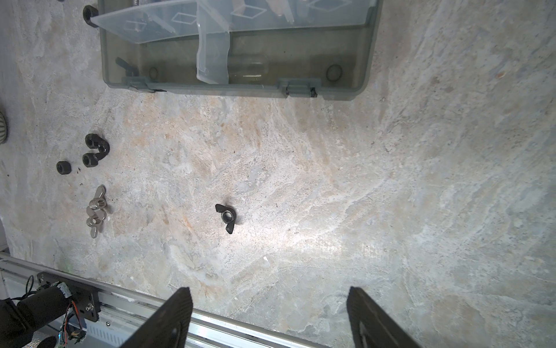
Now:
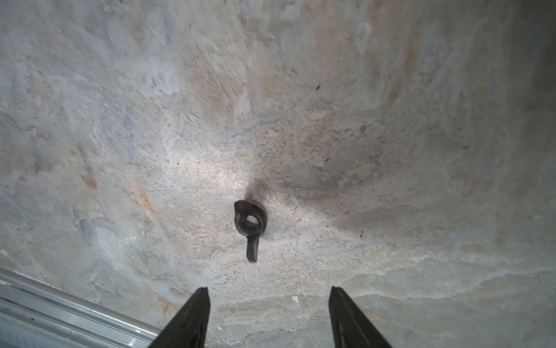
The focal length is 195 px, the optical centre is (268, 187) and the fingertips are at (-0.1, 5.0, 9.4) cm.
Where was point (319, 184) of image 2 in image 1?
[249, 188]
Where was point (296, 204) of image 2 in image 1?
[244, 200]
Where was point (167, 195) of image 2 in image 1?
[195, 216]
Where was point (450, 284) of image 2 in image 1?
[332, 218]
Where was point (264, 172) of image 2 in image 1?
[228, 191]
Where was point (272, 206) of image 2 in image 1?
[236, 205]
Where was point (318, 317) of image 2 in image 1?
[282, 268]
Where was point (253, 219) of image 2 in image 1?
[228, 214]
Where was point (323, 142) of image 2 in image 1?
[243, 170]
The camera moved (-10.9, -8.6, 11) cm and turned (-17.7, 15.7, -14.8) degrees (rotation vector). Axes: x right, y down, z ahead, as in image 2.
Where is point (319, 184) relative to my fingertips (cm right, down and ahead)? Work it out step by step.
Same point in image 1: (249, 188)
Lens distortion: small
Corrected for the turn = (249, 188) rotated by (17.7, -15.7, 14.8) degrees = (199, 111)
Disparity in x = 199 - 319 = -120 px
Pixels from centre = 199 - 268 = -69 px
Depth = (focal length · move right - pixels from centre · move ahead) / disparity = (195 · (-10.9) - (-69) · 11) / (-120) = (-2125.5 - (-759)) / (-120) = -1366.5 / (-120) = 11.4 cm
Right of the camera = (x - centre x) · depth / focal length = (319 - 268) · 11.4 / 195 = 3.0 cm
Down from the camera = (y - centre y) · depth / focal length = (184 - 187) · 11.4 / 195 = -0.2 cm
From the fingertips = (right, down, depth) - fingertips = (3.0, -0.2, 11.4) - (-0.1, 5.0, 9.4) = (3.1, -5.2, 2.0) cm
Between the fingers? no
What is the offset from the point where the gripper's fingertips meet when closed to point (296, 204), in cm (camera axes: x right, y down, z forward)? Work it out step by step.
Same point in image 1: (244, 200)
Lens distortion: small
Corrected for the turn = (244, 200) rotated by (17.7, -15.7, 14.8) degrees = (190, 123)
Disparity in x = 190 - 296 = -106 px
Pixels from centre = 190 - 268 = -78 px
Depth = (focal length · move right - pixels from centre · move ahead) / disparity = (195 · (-10.9) - (-78) · 11) / (-106) = (-2125.5 - (-858)) / (-106) = -1267.5 / (-106) = 12.0 cm
Right of the camera = (x - centre x) · depth / focal length = (296 - 268) · 12.0 / 195 = 1.7 cm
Down from the camera = (y - centre y) · depth / focal length = (204 - 187) · 12.0 / 195 = 1.0 cm
From the fingertips = (right, down, depth) - fingertips = (1.7, 1.0, 12.0) - (-0.1, 5.0, 9.4) = (1.8, -4.0, 2.6) cm
Between the fingers? no
